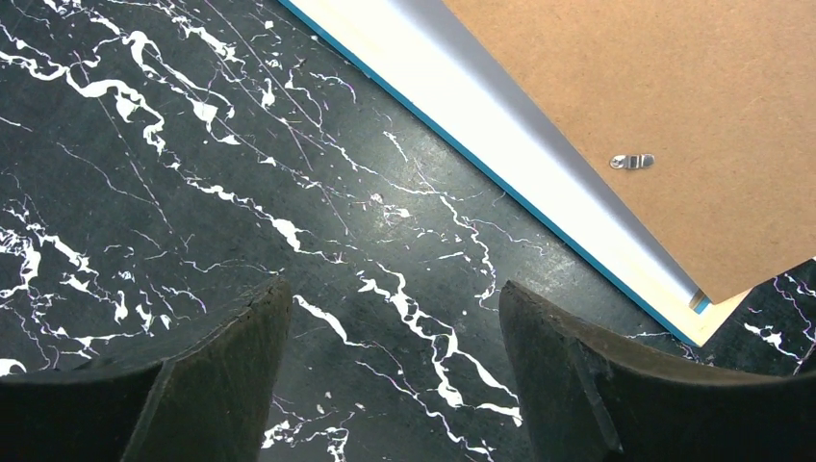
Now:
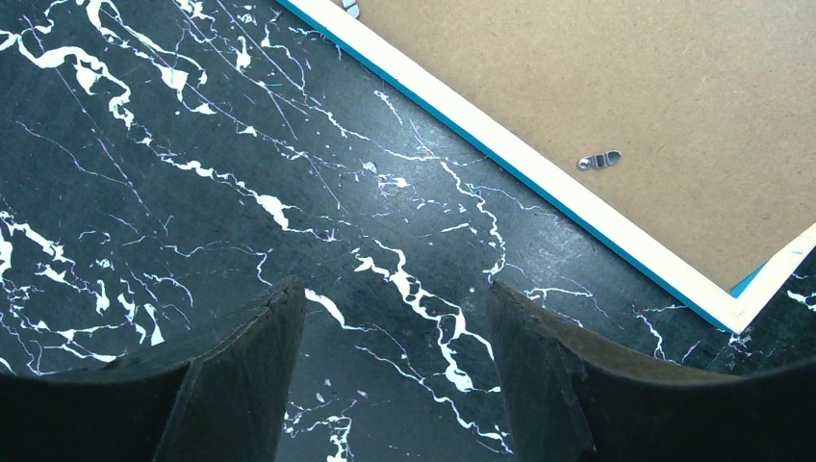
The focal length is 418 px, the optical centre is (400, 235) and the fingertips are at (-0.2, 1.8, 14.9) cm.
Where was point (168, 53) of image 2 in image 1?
[201, 89]
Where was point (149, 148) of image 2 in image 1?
[177, 172]
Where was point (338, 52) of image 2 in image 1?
[353, 96]
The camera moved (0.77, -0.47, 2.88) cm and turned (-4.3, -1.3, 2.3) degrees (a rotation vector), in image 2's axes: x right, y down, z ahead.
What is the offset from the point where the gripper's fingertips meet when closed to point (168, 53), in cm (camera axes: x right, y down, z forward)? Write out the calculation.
Match in image 1: (201, 89)
Lens distortion: small
Without the rotation = (201, 89) rotated by (4.3, 1.3, -2.3) degrees = (201, 63)
Disparity in x = 201 − 168 = 33 px
Pixels from centre = 201 − 400 = -199 px
Depth = (focal length × move right − pixels from centre × move ahead) / disparity = (418 × 0.77 − (-199) × 2.88) / 33 = (321.86 − (-573.12)) / 33 = 894.98 / 33 = 27.1 cm
Right of the camera ≈ -15.3 cm
Down from the camera ≈ -12.0 cm
From the fingertips = (right, down, depth) − fingertips = (-15.3, -12.0, 27.1) − (-0.2, 1.8, 14.9) = (-15.1, -13.8, 12.2) cm
Between the fingers? no
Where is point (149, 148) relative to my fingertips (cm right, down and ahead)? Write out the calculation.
Match in image 1: (177, 172)
Lens distortion: small
Without the rotation = (177, 172) rotated by (4.3, 1.3, -2.3) degrees = (183, 149)
Disparity in x = 183 − 149 = 34 px
Pixels from centre = 183 − 400 = -217 px
Depth = (focal length × move right − pixels from centre × move ahead) / disparity = (418 × 0.77 − (-217) × 2.88) / 34 = (321.86 − (-624.96)) / 34 = 946.82 / 34 = 27.8 cm
Right of the camera ≈ -16.9 cm
Down from the camera ≈ -5.8 cm
From the fingertips = (right, down, depth) − fingertips = (-16.9, -5.8, 27.8) − (-0.2, 1.8, 14.9) = (-16.7, -7.6, 12.9) cm
Between the fingers? no
